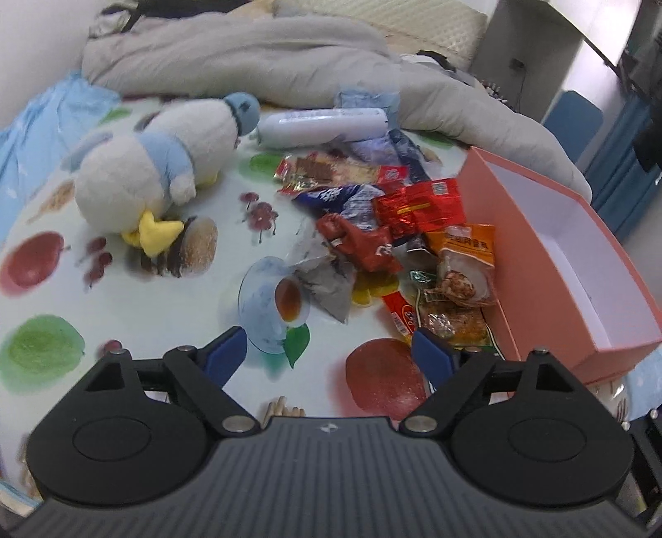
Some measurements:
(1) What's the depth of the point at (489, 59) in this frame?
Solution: About 156.2 cm.
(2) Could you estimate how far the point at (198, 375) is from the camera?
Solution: The point at (198, 375) sits about 8.0 cm away.
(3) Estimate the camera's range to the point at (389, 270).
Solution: 33.0 cm, roughly.
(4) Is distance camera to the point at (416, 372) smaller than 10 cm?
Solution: no
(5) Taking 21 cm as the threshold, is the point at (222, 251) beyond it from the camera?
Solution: yes
